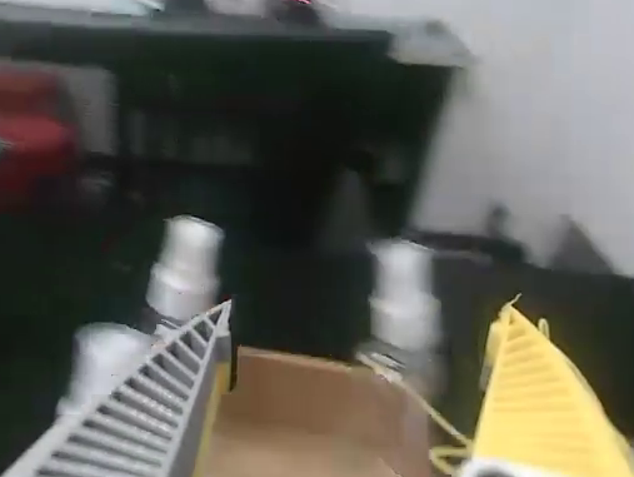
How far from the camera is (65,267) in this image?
0.446 m

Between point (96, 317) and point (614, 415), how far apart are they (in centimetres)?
35.3

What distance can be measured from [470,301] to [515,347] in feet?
1.222

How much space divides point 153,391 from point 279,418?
0.242m

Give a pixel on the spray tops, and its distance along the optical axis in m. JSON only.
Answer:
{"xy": [184, 268], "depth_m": 0.271}

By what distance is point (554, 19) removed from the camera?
4.870 ft

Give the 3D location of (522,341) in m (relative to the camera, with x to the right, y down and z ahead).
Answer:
(0.041, 0.020, 0.116)

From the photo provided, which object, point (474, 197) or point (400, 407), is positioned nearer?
point (400, 407)

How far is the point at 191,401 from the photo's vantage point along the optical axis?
0.319 feet

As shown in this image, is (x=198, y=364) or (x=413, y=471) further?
(x=413, y=471)

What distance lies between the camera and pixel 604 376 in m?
0.414

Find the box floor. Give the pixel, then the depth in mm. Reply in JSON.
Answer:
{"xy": [311, 427], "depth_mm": 324}

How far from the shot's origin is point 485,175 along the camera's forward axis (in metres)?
1.706

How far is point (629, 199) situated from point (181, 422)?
45.92 inches

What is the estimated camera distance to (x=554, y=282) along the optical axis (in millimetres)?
514

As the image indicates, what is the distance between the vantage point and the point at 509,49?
1545 millimetres

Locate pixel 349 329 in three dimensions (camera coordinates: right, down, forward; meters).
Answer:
(0.024, 0.067, 0.423)

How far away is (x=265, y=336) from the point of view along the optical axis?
0.407 metres

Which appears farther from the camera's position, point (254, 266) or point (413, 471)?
point (254, 266)
